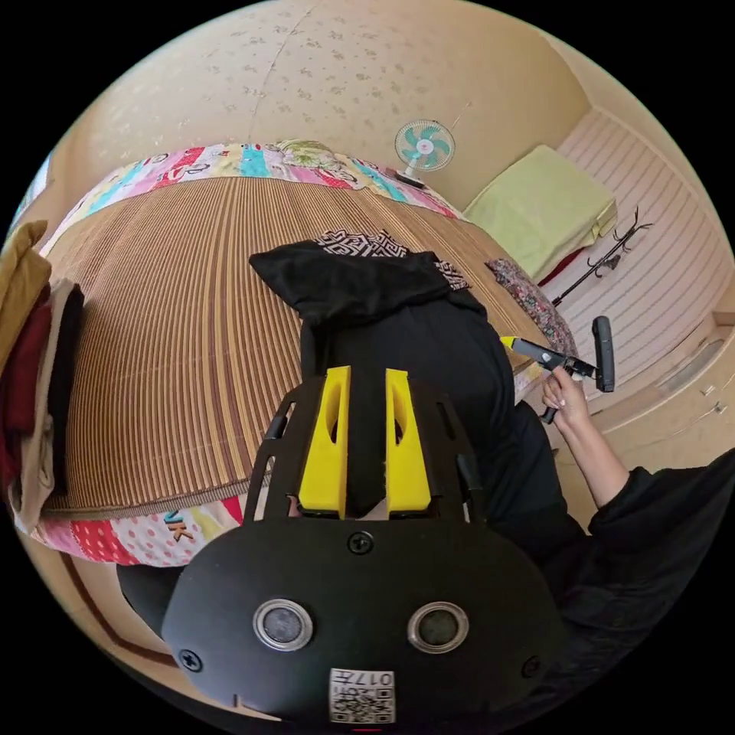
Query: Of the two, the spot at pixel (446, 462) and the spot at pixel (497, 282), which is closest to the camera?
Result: The spot at pixel (446, 462).
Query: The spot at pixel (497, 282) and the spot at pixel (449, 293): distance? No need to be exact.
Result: About 16 inches.
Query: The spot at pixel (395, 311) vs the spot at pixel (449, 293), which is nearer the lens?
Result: The spot at pixel (395, 311).
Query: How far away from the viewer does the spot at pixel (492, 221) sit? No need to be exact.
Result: About 58 inches.
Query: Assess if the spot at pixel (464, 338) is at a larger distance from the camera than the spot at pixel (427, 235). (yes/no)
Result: No.
